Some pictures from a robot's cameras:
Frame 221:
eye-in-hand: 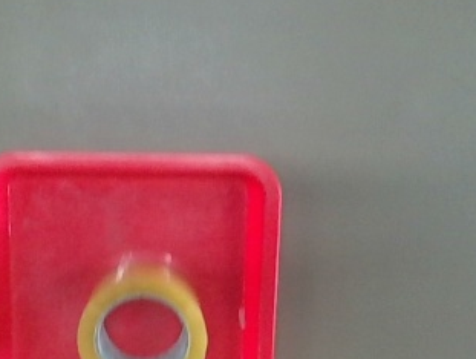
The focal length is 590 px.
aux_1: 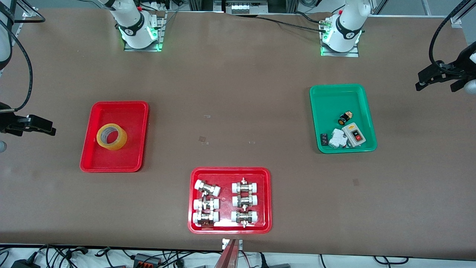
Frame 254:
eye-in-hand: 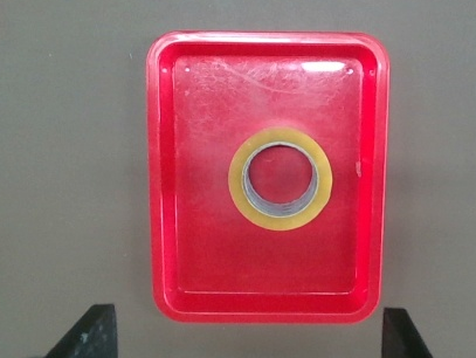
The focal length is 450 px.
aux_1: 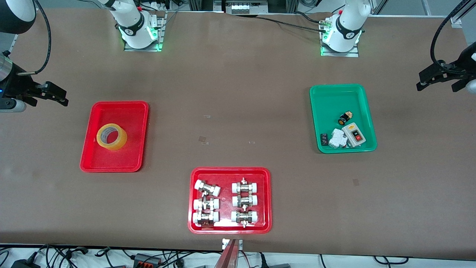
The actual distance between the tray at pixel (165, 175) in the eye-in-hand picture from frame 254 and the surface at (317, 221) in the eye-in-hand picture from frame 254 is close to 0.186 m.
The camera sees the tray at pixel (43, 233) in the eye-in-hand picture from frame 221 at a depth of 0.523 m.
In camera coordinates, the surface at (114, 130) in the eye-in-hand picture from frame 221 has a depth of 0.522 m.
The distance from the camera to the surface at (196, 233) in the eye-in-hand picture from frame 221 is 0.543 m.
